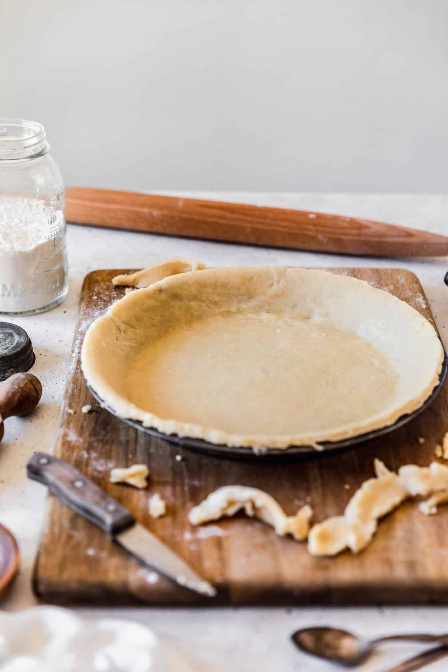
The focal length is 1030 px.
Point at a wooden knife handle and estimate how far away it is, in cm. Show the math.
Position in the image: (78, 493)
Opposite edges: (30, 458), (126, 527)
Size in pixels = √((126 − 30)² + (527 − 458)²) = 118 px
Actual size ≈ 7.0 cm
Distance from the camera = focal length × actual size / size in pixels = 1030 × 7.0 / 118 = 61.1 cm
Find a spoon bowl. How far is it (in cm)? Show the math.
Position in the image: (332, 645)
Opposite edges: (291, 636), (368, 653)
Size in pixels = √((368 − 291)² + (653 − 636)²) = 79 px
Actual size ≈ 4.3 cm
Distance from the camera = focal length × actual size / size in pixels = 1030 × 4.3 / 79 = 56.1 cm
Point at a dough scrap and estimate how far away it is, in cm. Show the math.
Position in the image: (251, 508)
Opposite edges: (195, 506), (309, 520)
Size in pixels = √((309 − 195)² + (520 − 506)²) = 115 px
Actual size ≈ 6.9 cm
Distance from the camera = focal length × actual size / size in pixels = 1030 × 6.9 / 115 = 61.8 cm
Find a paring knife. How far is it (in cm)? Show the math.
Position in the image: (112, 519)
Opposite edges: (31, 457), (211, 597)
Size in pixels = √((211 − 31)² + (597 − 457)²) = 228 px
Actual size ≈ 13.3 cm
Distance from the camera = focal length × actual size / size in pixels = 1030 × 13.3 / 228 = 60.1 cm
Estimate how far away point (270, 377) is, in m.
0.73
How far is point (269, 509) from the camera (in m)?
0.61
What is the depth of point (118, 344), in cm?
74.3
